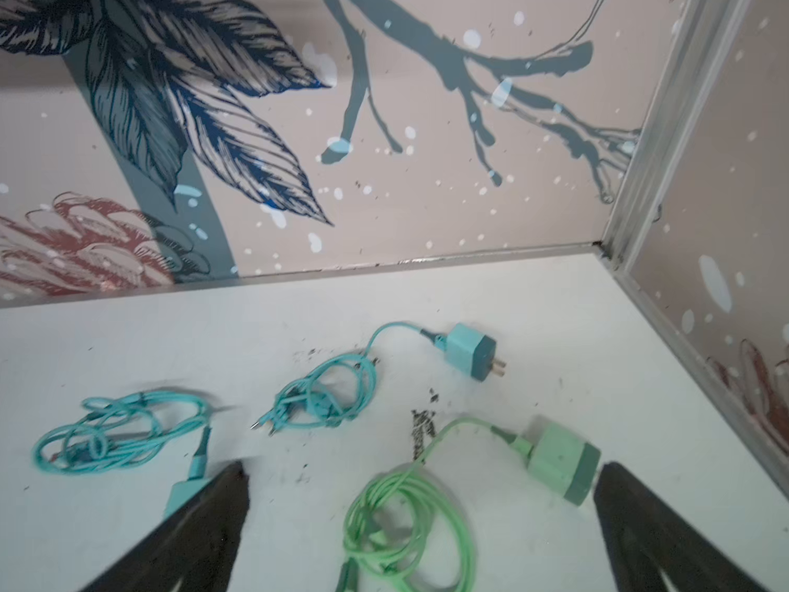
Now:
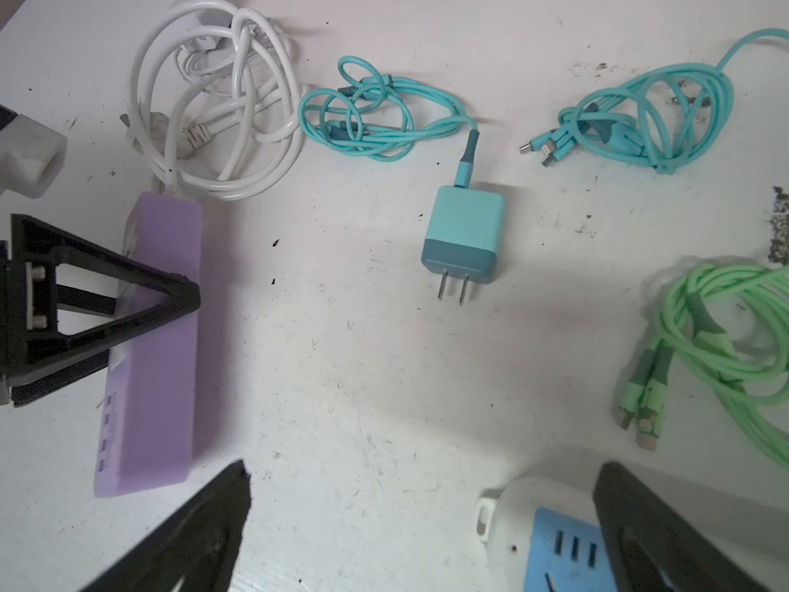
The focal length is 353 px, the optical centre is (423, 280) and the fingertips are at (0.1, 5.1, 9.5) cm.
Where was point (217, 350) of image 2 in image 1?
out of view
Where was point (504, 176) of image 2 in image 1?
[242, 450]
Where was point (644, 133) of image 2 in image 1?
[329, 400]
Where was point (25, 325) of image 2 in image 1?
out of view
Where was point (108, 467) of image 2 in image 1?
out of view
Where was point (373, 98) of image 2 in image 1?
[121, 416]
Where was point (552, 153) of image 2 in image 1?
[273, 426]
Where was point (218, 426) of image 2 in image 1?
out of view
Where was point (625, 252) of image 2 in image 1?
[330, 486]
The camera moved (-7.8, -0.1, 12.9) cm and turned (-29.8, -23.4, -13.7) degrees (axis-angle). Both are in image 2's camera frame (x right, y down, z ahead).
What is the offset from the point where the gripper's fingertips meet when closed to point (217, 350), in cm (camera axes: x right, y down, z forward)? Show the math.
In image 1: out of view, so can't triangulate
Estimated depth ~ 23.3 cm
Right of the camera ~ -13.6 cm
Down from the camera ~ 4.4 cm
From the fingertips = (right, down, depth) - fingertips = (-13.6, 4.4, 23.3) - (0.1, 5.1, 9.5) = (-13.7, -0.7, 13.8) cm
Between the fingers? no
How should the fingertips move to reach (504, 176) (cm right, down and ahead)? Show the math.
In image 1: (242, 450)
Lens distortion: small
Without the rotation = (242, 450) rotated by (29.8, 23.4, 13.7) degrees = (400, 224)
Parallax in x = 400 - 504 = -104 px
Pixels from centre = 400 - 423 = -23 px
Depth = (focal length * move right - pixels from centre * move ahead) / parallax = (353 * (-7.8) - (-23) * 12.9) / (-104) = (-2753.4 - (-296.7)) / (-104) = -2456.7 / (-104) = 23.6 cm
Right of the camera ~ 5.5 cm
Down from the camera ~ -6.5 cm
From the fingertips = (right, down, depth) - fingertips = (5.5, -6.5, 23.6) - (0.1, 5.1, 9.5) = (5.4, -11.6, 14.1) cm
Between the fingers? no
